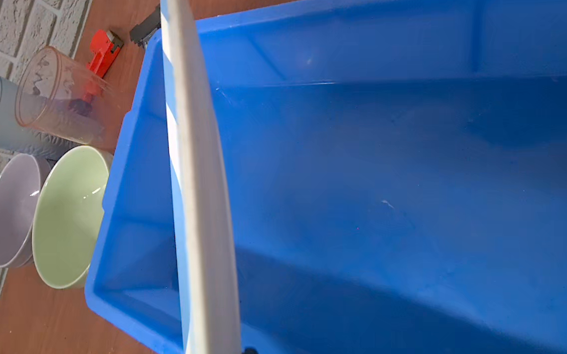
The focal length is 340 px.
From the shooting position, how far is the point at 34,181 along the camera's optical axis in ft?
1.507

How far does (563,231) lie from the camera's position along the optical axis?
23.2 cm

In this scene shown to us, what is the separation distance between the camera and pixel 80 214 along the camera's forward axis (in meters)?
0.417

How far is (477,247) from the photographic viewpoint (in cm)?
24.7

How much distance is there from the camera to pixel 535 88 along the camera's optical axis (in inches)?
10.01

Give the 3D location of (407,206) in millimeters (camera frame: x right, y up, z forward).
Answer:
(89, -21, 269)

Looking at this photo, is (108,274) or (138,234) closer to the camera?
(108,274)

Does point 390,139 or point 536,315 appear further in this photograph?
point 390,139

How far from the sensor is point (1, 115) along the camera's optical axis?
1.148ft

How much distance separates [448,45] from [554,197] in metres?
0.109

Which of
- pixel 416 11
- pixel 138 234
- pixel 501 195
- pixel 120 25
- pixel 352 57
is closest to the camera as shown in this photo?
pixel 416 11

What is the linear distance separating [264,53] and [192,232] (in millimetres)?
241

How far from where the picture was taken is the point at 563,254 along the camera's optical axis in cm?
23.0

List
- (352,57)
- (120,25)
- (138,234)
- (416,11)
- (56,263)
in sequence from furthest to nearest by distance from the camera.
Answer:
(120,25), (56,263), (138,234), (352,57), (416,11)

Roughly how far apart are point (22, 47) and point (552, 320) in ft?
2.575

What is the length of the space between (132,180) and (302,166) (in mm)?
156

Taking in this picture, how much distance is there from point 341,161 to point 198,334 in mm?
241

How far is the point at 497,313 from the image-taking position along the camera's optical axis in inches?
9.26

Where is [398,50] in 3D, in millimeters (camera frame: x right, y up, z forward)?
(78, 84, 253)

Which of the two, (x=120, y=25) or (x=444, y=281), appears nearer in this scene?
(x=444, y=281)

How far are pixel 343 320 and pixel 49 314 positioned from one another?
0.432 meters

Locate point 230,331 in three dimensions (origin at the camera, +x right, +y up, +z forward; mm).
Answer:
(-13, -34, 78)

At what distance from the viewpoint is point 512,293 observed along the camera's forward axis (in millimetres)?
235
